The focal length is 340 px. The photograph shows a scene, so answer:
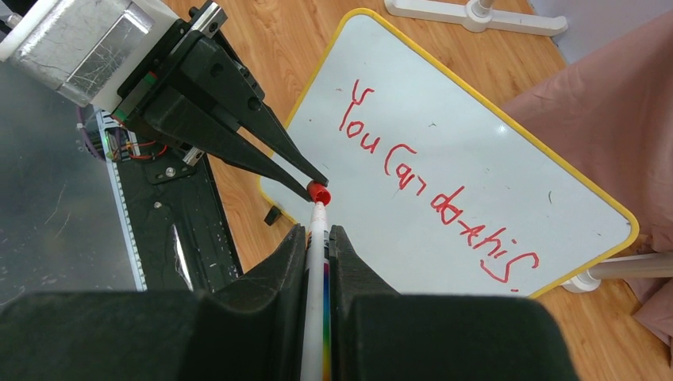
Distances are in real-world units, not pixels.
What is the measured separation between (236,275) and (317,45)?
41.4 centimetres

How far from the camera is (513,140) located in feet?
1.050

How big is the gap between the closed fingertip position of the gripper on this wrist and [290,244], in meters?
0.033

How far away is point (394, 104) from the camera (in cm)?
35.4

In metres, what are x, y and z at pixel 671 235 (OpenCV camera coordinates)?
(0.446, 0.062, 0.447)

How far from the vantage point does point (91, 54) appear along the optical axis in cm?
11.6

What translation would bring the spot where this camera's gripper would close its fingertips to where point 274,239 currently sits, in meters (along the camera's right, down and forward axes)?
(-0.079, 0.054, 0.350)

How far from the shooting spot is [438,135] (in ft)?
1.142

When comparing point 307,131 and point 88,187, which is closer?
point 307,131

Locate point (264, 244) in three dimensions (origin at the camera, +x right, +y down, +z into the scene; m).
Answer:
(-0.100, 0.082, 0.495)

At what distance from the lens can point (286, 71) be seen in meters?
0.585

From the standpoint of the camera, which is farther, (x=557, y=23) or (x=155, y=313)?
(x=557, y=23)

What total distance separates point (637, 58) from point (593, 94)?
0.176 ft

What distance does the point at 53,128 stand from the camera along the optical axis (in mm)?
501

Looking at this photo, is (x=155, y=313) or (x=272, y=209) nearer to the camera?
(x=155, y=313)

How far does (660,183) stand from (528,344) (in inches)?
20.04

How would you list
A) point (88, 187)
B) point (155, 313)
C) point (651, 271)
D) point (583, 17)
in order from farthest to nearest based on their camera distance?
point (583, 17), point (88, 187), point (651, 271), point (155, 313)

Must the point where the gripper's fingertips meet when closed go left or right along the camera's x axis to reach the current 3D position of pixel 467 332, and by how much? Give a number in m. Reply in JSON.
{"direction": "right", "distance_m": 0.019}

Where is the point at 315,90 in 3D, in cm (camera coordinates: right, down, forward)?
(-2.0, -11.0, 38.5)

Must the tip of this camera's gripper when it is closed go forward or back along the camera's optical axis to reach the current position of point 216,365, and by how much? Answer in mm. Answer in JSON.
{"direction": "back", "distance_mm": 104}

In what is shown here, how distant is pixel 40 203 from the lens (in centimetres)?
46.8

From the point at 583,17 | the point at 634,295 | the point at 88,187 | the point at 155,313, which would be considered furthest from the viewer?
the point at 583,17

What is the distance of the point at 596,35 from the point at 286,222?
2.182 feet

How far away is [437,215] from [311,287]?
30.4cm

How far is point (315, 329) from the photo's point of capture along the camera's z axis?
0.093 m

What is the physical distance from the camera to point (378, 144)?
37.9 centimetres

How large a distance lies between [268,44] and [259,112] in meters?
0.449
